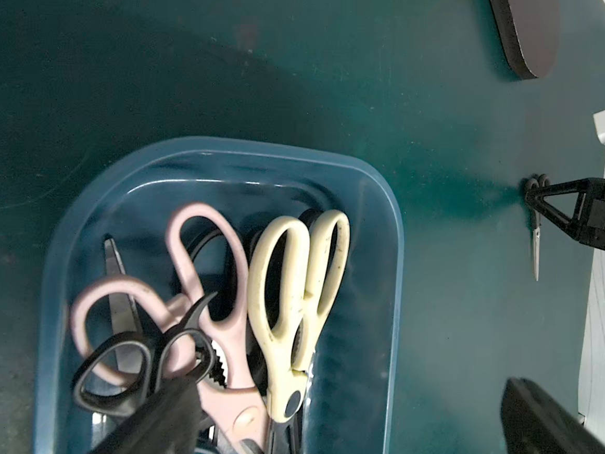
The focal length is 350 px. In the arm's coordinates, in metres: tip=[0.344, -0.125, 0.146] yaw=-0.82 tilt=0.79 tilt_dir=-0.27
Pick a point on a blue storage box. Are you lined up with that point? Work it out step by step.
Blue storage box: at (392, 277)
Going straight down, the gripper lands at: (200, 285)
Offset right in the image: about 0.091 m
Offset up in the image: about -0.001 m
Image right, in the arm's axes = (cos(yaw), sin(yaw)) = (cos(-0.82), sin(-0.82)) = (0.682, -0.731)
Image up, in the arm's axes = (-sin(yaw), cos(yaw)) = (0.731, 0.682)
Move = offset right * image right + offset up * image up = 0.091 * (0.682, -0.731) + (-0.001) * (0.731, 0.682) = (0.061, -0.067) m
Target = tip + move = (0.344, -0.125) + (0.061, -0.067) = (0.405, -0.192) m
Length of the move = sqrt(0.061^2 + (-0.067)^2) = 0.091 m
Lined up (within 0.02 m)? 0.091 >= 0.02, so no
